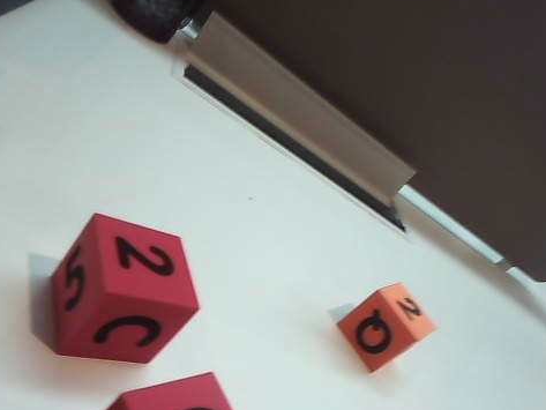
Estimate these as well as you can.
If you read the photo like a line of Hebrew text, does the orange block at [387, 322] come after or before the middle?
before
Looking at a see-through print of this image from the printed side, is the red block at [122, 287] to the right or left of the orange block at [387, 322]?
left
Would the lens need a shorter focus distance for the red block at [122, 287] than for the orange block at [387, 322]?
yes
